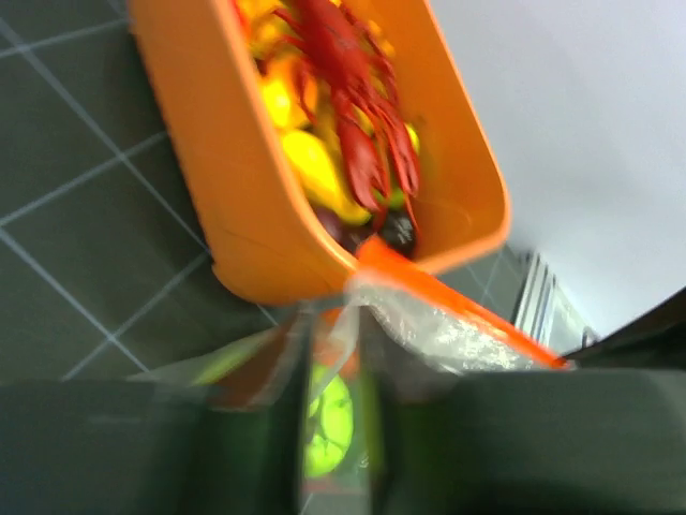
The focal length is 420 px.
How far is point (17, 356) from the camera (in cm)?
27.2
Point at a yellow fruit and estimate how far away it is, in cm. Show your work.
Pixel: (323, 181)
Edge pixels: (290, 132), (350, 224)
Span in the image = √((350 − 290)² + (224 − 132)²) = 110 px
Physical span ≈ 10.4 cm
Depth = focal length × physical span / span in the image = 420 × 10.4 / 110 = 39.7 cm
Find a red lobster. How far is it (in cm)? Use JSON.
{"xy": [329, 32], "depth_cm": 39.4}
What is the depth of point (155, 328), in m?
0.332
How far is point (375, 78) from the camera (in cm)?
45.4
